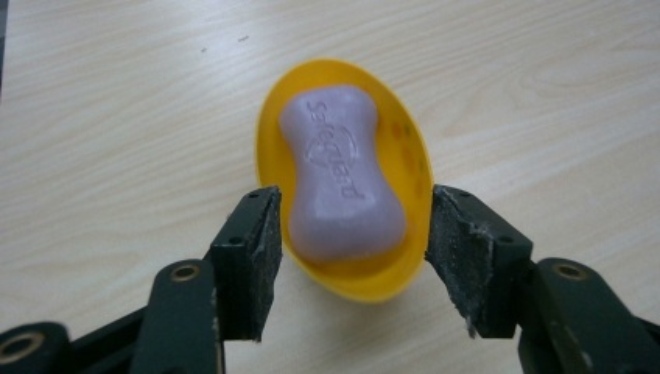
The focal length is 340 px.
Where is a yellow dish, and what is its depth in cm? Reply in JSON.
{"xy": [368, 279], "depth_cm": 13.5}
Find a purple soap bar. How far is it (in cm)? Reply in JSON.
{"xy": [347, 222], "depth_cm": 12.2}
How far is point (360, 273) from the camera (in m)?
0.134
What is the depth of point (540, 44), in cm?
25.3
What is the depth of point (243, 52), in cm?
26.0
